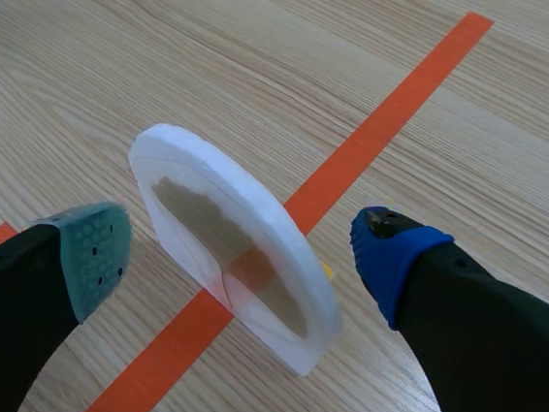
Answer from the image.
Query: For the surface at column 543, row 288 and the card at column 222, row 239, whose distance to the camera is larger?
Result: surface at column 543, row 288
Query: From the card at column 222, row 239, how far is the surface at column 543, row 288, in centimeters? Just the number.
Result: 15.5
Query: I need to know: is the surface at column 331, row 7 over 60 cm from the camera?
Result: No.
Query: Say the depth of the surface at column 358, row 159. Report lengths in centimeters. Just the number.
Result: 21.1
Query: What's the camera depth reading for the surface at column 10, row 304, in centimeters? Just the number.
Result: 8.0
